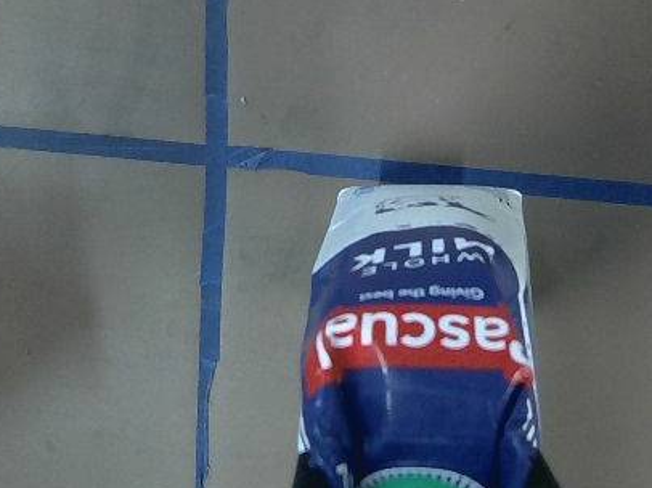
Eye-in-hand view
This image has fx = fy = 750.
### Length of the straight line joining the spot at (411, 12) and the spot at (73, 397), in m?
0.251

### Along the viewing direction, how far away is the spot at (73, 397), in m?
0.387

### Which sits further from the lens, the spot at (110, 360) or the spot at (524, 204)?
spot at (110, 360)

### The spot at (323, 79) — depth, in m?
0.323

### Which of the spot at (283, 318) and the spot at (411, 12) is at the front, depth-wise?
spot at (411, 12)

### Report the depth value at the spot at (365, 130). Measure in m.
0.327

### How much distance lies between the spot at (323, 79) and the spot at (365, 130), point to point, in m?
0.029

